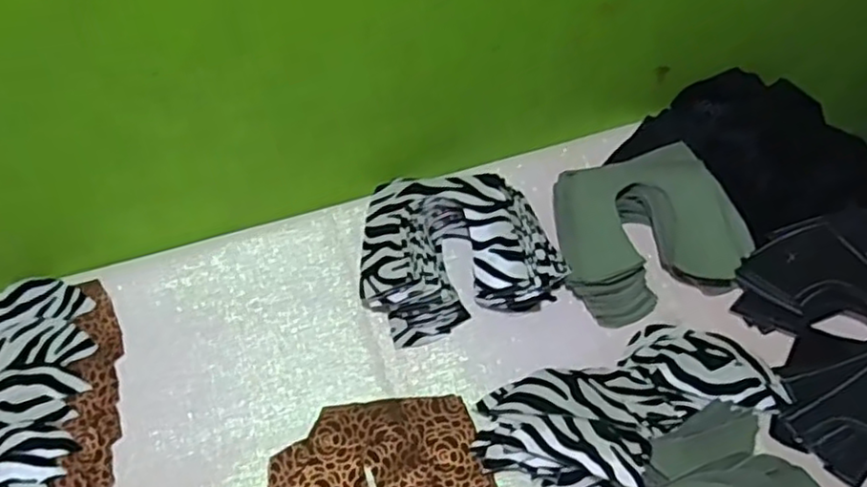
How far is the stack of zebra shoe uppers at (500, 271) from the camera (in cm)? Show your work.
Edges: (359, 267), (568, 267)
True span: about 19.5 cm
Apparent span = 568 - 359 = 209 px
Focal length: about 670 px
Depth = focal length * true span / apparent span = 670 * 19.5 / 209 = 62.5 cm
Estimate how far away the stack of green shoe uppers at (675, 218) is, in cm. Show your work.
Edges: (566, 285), (746, 224)
True span: about 18.1 cm
Apparent span = sqrt((746 - 566)^2 + (285 - 224)^2) = 190 px
Depth = focal length * true span / apparent span = 670 * 18.1 / 190 = 63.8 cm
